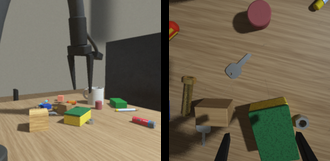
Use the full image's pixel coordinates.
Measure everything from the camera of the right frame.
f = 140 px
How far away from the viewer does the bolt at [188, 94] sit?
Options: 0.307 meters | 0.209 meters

0.209 meters

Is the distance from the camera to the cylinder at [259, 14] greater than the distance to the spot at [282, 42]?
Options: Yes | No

No

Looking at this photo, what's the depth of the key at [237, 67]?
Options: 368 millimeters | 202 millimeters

202 millimeters

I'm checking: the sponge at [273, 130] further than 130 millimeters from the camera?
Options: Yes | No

Yes

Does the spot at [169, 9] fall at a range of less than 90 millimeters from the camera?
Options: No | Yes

No

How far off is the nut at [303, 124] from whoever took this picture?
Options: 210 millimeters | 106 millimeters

210 millimeters

